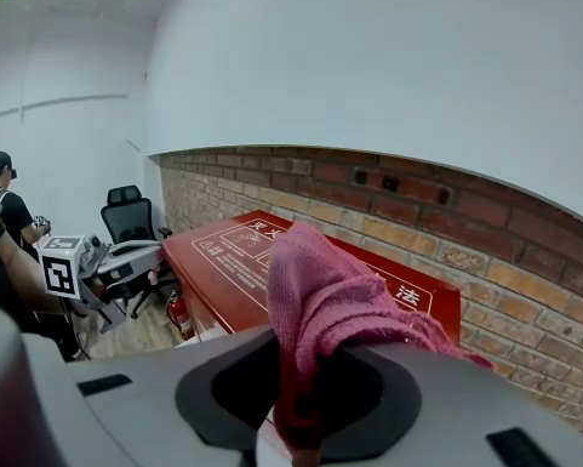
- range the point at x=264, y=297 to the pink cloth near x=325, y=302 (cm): 8.2
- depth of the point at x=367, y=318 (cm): 8.1
